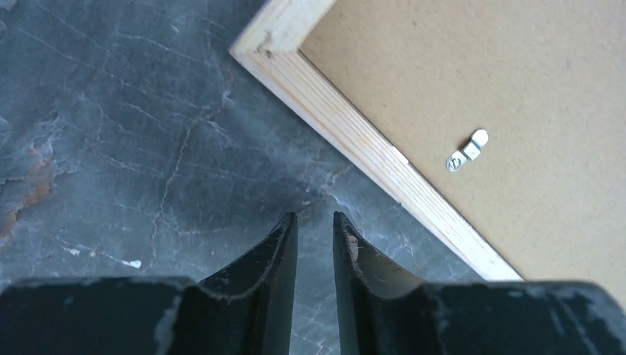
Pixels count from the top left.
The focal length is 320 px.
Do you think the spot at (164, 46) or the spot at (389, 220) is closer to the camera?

The spot at (164, 46), by the look of it.

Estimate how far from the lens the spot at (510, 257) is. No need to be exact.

Approximately 187 mm.

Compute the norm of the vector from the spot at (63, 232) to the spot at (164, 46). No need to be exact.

Straight line: 91 mm.

